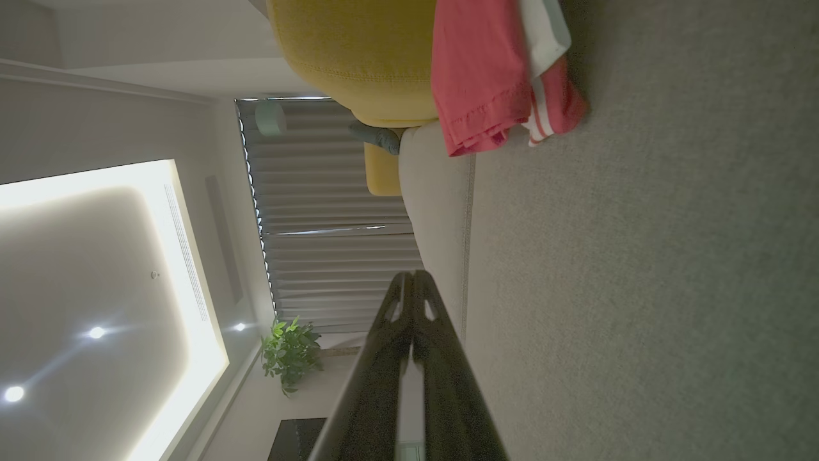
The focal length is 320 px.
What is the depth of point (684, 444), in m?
0.123
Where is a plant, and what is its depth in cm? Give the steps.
Position in the image: (291, 347)
Edges: (265, 372), (314, 332)
Size in the image = √((314 - 265)² + (372 - 332)²) = 63 px
Actual size ≈ 71.4 cm
Distance from the camera = focal length × actual size / size in the image = 320 × 71.4 / 63 = 362.7 cm
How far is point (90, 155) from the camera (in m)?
2.021
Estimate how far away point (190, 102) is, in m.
3.027
